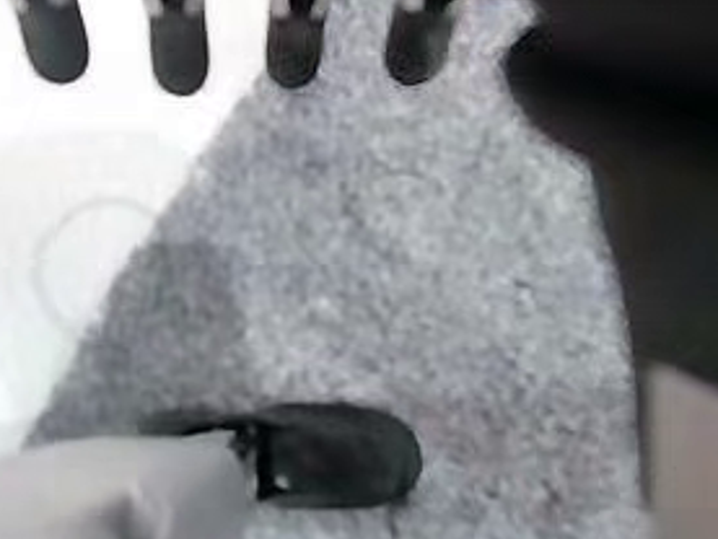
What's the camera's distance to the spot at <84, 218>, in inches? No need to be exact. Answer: 23
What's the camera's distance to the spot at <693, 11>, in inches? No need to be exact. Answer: 2
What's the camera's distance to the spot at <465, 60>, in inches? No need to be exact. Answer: 25
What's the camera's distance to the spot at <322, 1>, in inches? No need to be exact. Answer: 6
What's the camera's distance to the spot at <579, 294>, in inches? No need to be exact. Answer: 24
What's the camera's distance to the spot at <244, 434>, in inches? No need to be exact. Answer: 21
